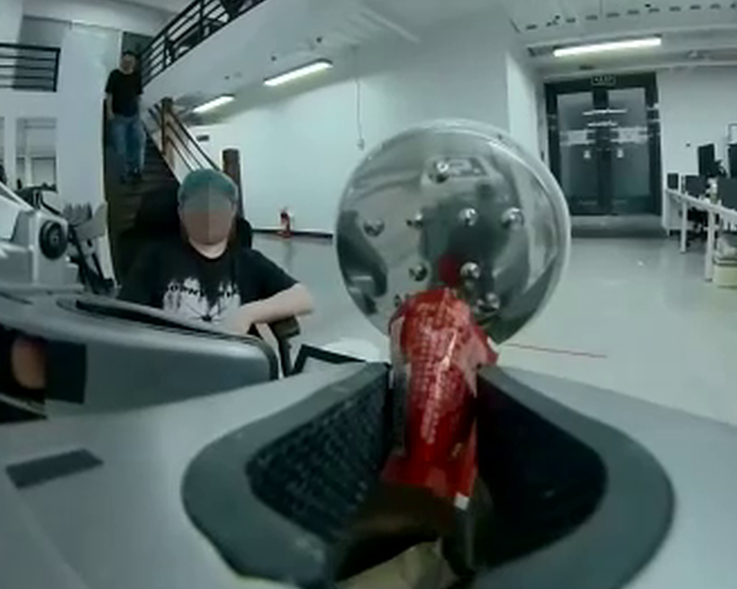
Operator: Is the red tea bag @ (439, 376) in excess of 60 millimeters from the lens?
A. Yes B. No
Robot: A.
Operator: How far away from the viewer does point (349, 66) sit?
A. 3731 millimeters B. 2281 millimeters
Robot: A.
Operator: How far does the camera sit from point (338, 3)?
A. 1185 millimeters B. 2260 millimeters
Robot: B.
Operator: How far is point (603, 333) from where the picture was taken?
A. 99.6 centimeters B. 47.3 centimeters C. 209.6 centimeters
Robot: C.
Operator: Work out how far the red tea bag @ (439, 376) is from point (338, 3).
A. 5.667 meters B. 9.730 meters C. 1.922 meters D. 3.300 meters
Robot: D.
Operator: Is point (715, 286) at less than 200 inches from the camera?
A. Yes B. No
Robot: A.
